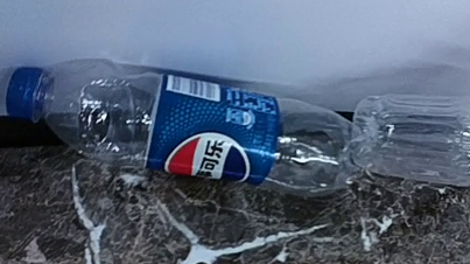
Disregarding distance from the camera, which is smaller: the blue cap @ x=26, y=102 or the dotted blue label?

The blue cap

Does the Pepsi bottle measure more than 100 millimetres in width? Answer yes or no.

No

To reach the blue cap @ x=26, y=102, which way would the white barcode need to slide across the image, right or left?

Left

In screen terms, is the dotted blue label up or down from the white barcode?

Down

